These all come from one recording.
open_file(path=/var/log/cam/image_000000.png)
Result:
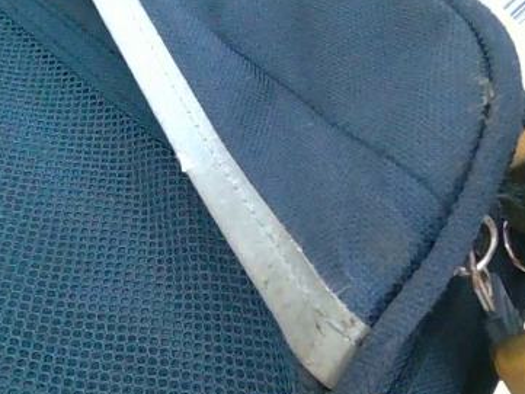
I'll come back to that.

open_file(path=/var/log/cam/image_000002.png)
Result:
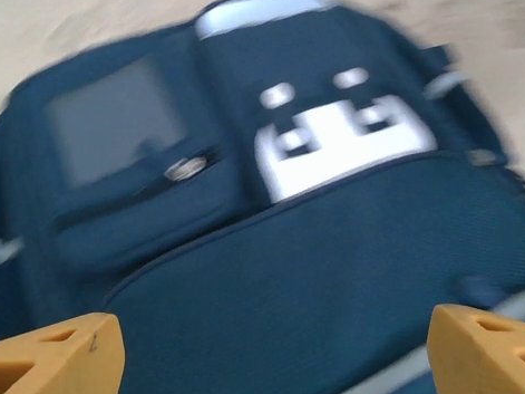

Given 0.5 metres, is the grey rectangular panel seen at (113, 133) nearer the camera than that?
Yes.
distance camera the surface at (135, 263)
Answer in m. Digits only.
0.254
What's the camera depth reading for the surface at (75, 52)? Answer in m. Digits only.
0.418
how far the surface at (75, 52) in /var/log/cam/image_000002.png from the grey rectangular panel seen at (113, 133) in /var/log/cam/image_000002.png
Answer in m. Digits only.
0.180
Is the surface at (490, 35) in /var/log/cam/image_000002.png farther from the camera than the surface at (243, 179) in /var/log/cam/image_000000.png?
Yes.
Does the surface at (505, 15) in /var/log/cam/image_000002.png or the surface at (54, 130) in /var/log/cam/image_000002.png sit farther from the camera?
surface at (505, 15) in /var/log/cam/image_000002.png
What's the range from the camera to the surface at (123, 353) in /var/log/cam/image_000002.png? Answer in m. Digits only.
0.099
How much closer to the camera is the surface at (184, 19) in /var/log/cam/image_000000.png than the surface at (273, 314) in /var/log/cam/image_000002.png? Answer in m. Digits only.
0.079
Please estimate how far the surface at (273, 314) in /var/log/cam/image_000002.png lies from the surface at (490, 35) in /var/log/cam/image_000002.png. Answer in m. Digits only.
0.405
